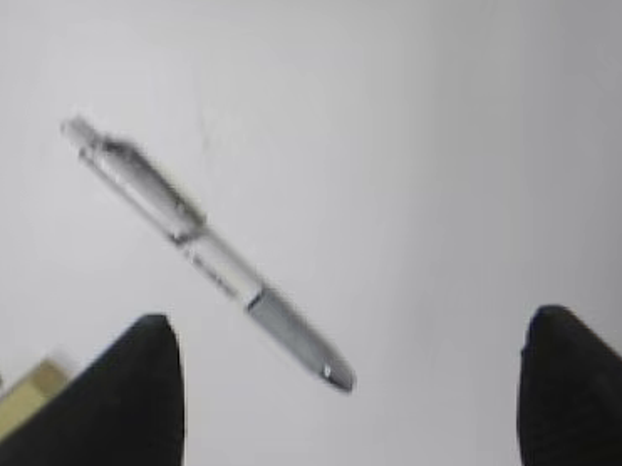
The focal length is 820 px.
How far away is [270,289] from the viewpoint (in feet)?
1.028

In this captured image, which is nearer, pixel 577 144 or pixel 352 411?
pixel 577 144

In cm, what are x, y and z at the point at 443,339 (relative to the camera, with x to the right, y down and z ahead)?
(5.2, 4.2, 32.1)

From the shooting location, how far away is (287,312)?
311 mm

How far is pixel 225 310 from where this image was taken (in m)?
0.317

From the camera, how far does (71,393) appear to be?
9.7 centimetres

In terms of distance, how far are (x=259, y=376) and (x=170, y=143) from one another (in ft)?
0.318

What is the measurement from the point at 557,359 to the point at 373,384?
229 mm

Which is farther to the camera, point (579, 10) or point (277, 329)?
point (277, 329)

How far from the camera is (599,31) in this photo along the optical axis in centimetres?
28.6

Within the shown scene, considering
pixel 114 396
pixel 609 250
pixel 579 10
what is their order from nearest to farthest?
pixel 114 396 → pixel 579 10 → pixel 609 250

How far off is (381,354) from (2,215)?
15.0 centimetres

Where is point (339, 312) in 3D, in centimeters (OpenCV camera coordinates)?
(1.1, 3.1, 31.7)

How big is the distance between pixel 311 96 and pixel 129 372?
0.671ft

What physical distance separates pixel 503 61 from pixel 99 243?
0.162 m

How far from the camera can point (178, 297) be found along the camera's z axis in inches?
12.43

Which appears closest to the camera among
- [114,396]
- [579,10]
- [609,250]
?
[114,396]

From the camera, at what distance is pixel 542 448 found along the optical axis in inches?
4.32

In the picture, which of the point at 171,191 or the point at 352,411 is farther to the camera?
the point at 352,411

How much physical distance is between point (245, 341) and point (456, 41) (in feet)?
0.453

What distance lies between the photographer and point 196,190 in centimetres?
30.3

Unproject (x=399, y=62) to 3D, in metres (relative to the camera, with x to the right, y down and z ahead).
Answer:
(0.032, -0.061, 0.290)

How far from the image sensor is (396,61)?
11.40 inches
